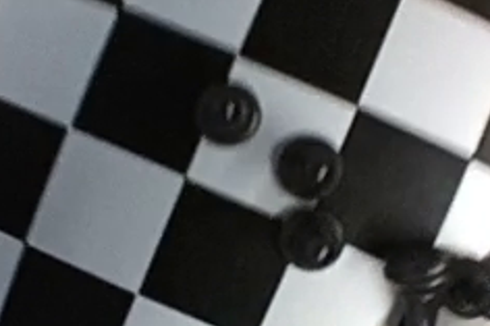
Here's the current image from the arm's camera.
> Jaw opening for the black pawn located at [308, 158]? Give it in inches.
about 0.6 in
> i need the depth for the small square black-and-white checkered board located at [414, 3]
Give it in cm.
about 16.4 cm
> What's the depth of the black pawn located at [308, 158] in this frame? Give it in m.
about 0.166 m
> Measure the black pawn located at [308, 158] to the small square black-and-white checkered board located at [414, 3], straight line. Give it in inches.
about 1.9 in
